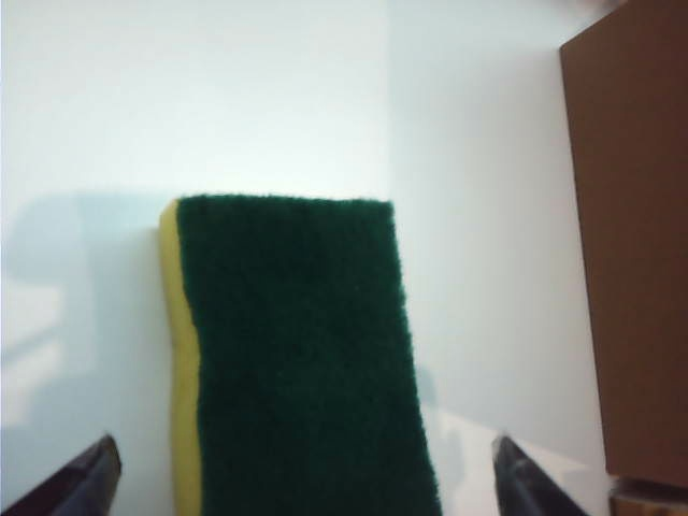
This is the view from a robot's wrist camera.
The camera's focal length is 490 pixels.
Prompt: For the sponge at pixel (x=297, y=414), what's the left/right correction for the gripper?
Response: left 0.6 centimeters

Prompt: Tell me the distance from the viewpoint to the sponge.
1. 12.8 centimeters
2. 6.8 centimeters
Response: 1. 12.8 centimeters

